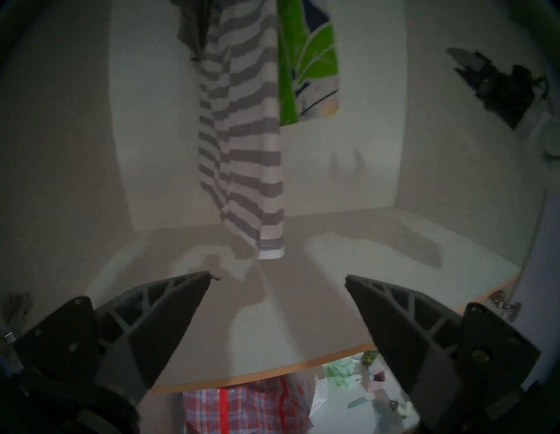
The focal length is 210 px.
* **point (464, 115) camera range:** 50.6 centimeters
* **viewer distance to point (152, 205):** 62.6 centimeters
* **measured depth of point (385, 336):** 7.7 centimeters
